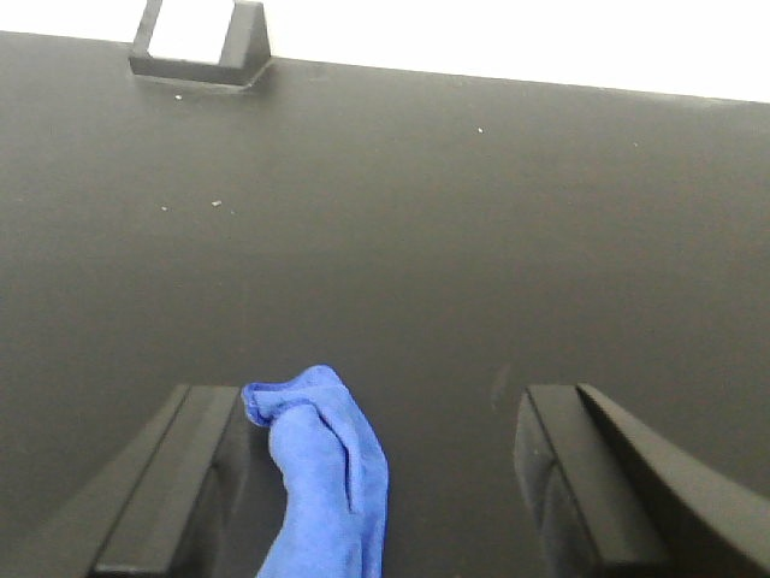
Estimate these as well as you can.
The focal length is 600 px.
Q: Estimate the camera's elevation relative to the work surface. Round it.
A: about 34 centimetres
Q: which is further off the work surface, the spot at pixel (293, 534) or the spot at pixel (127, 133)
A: the spot at pixel (293, 534)
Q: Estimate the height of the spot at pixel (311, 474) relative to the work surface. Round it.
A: about 6 centimetres
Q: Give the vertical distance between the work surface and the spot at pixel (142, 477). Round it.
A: about 26 centimetres
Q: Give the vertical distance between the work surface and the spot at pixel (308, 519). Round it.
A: about 5 centimetres
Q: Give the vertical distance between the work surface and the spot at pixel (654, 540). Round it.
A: about 26 centimetres
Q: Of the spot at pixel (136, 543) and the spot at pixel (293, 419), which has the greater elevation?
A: the spot at pixel (136, 543)
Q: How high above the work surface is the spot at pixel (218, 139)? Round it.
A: about 0 centimetres
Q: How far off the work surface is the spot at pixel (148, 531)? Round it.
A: about 26 centimetres
